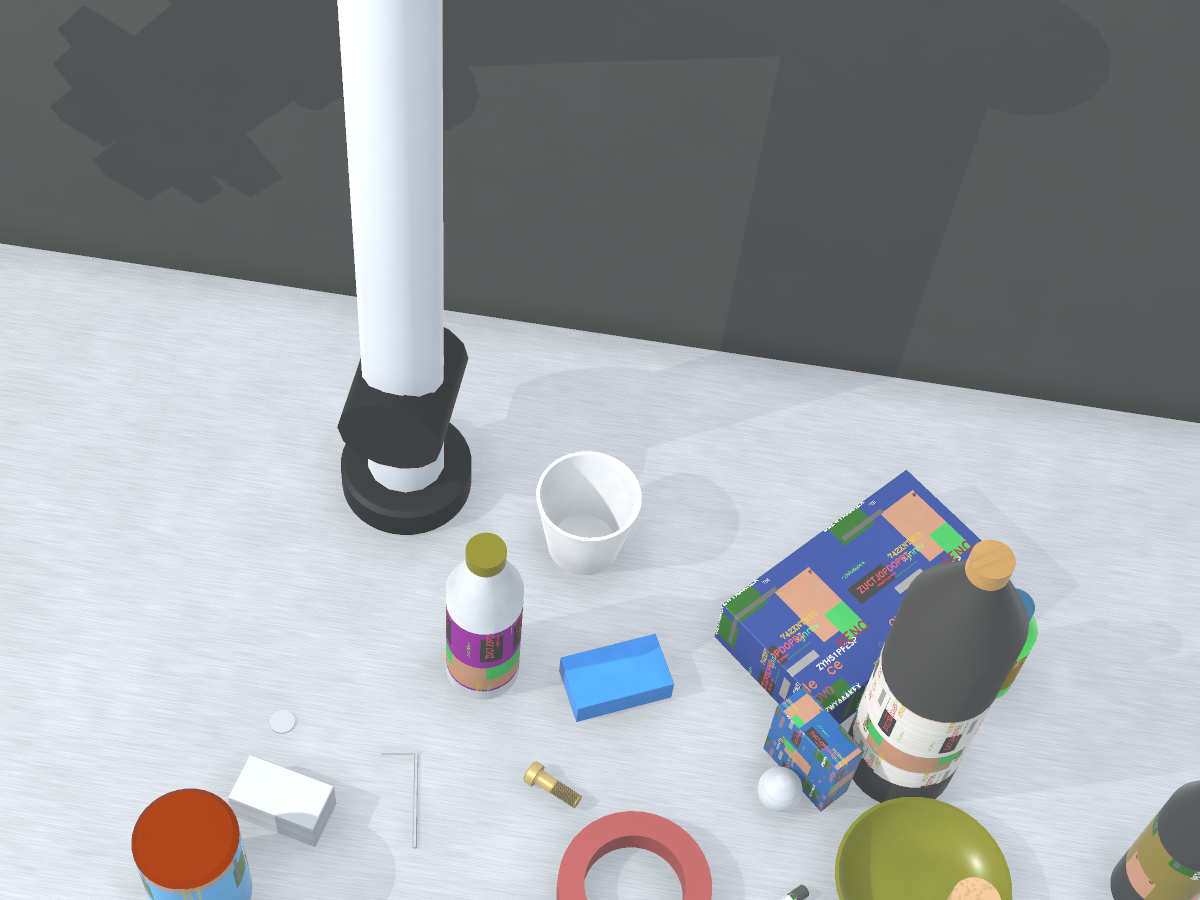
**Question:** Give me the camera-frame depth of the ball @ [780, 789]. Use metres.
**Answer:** 1.43 m

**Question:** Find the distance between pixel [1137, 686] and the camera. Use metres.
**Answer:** 1.53 m

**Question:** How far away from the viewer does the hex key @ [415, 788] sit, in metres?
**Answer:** 1.44 m

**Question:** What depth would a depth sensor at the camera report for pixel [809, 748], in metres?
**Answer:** 1.41 m

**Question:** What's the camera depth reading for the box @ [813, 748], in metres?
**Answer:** 1.40 m

